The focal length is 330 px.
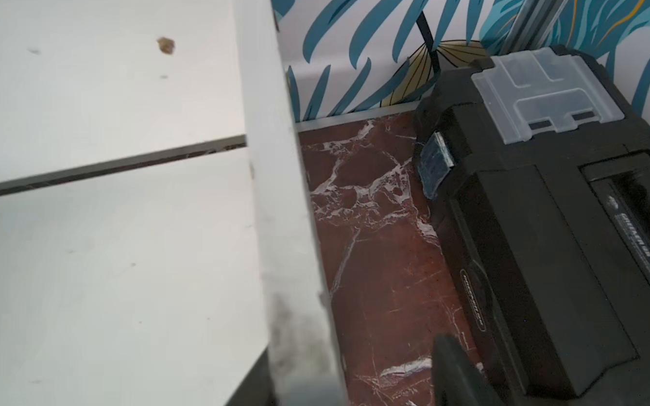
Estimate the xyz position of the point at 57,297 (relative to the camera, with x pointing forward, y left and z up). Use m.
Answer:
(0.179, 0.128, -0.041)

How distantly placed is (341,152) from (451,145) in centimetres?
20.4

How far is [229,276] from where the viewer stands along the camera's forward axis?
178mm

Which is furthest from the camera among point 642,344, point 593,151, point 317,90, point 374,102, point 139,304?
point 374,102

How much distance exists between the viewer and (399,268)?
0.428 m

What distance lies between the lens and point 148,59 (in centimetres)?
12.7

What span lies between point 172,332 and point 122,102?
0.101 metres

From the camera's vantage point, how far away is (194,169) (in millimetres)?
196

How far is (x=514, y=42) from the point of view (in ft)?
1.476

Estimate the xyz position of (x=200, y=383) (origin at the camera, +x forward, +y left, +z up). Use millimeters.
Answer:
(163, 54, -75)

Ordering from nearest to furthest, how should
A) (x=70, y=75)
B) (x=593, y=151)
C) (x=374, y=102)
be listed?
(x=70, y=75), (x=593, y=151), (x=374, y=102)

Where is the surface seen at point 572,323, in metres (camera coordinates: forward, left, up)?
(0.229, -0.181, -0.082)

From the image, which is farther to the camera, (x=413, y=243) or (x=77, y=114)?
(x=413, y=243)

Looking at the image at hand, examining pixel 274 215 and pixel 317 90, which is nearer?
pixel 274 215

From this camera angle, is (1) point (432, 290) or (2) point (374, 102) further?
(2) point (374, 102)

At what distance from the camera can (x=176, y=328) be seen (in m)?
0.172

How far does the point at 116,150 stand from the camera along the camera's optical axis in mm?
174

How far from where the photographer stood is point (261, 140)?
2.96 inches

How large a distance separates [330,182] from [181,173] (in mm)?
299

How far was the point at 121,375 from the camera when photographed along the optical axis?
167 millimetres

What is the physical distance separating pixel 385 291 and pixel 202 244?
287 mm

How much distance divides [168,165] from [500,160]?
0.854 ft

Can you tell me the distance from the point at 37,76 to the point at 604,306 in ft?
1.132
